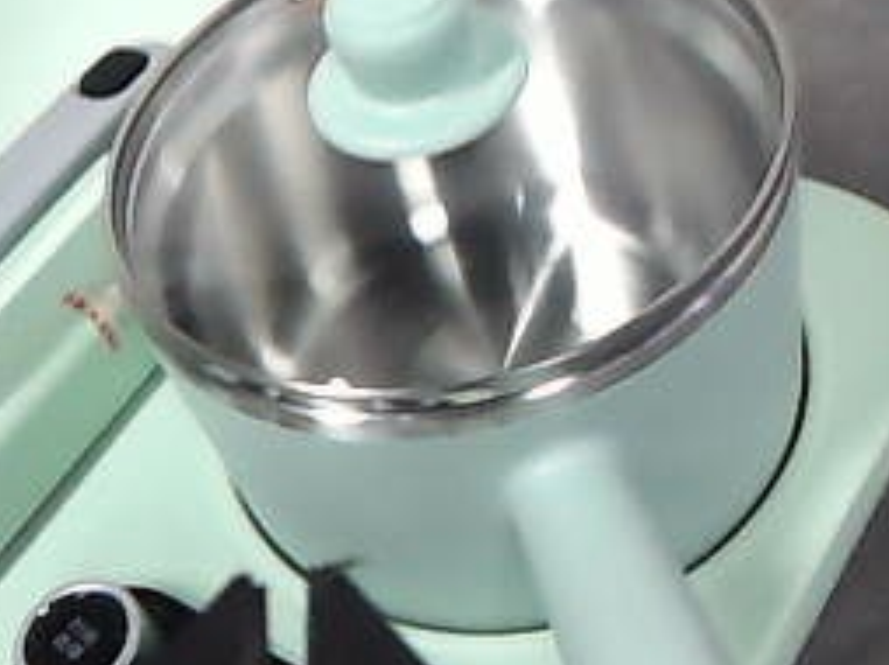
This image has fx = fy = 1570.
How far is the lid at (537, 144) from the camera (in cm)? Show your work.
Physical size ≈ 15.1 cm
Opposite edges: (115, 245), (790, 85)
Size in pixels = sqrt((790 - 115)^2 + (245 - 85)^2) = 694 px
Distance = focal length * physical size / size in pixels = 1570 * 15.1 / 694 = 34.2 cm
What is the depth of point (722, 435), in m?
0.34
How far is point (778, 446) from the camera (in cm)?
37.0
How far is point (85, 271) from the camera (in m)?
0.44
